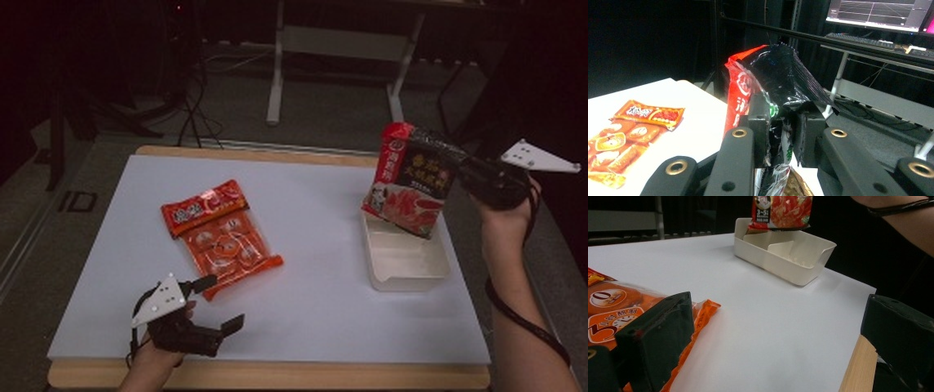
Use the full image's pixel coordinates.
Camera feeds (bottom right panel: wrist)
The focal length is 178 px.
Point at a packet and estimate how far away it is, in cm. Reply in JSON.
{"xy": [780, 210], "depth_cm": 40.1}
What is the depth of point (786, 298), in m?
0.349
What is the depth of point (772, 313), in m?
0.297
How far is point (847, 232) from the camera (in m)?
0.609
